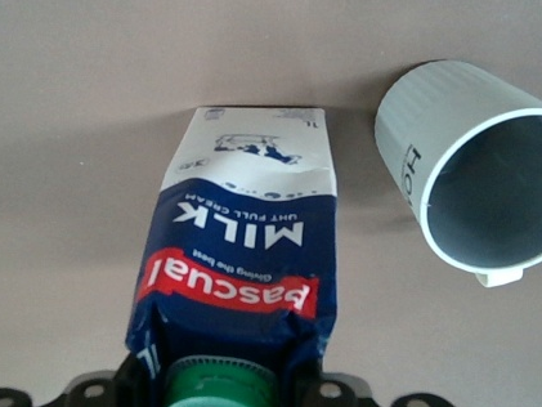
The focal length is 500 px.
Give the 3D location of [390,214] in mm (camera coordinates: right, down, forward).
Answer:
(77, 7, 326)

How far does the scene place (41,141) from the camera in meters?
0.288

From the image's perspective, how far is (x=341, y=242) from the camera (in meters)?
0.335

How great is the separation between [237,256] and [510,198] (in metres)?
0.174

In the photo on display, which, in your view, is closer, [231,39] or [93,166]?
[231,39]

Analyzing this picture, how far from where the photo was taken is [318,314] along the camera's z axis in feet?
0.445

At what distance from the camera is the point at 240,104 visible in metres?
0.285

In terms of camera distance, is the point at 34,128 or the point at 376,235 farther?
the point at 376,235

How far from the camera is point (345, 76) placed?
28.0cm

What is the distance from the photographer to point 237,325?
0.428ft

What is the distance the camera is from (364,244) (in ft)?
1.102

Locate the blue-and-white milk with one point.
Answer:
(236, 254)

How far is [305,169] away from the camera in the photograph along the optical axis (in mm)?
195

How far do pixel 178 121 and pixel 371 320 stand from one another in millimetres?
200

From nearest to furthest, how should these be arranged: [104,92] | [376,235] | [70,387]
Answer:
1. [70,387]
2. [104,92]
3. [376,235]

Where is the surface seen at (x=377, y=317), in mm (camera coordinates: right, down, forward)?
(77, 82, 368)

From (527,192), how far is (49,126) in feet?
0.857

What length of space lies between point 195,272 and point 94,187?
0.613 ft
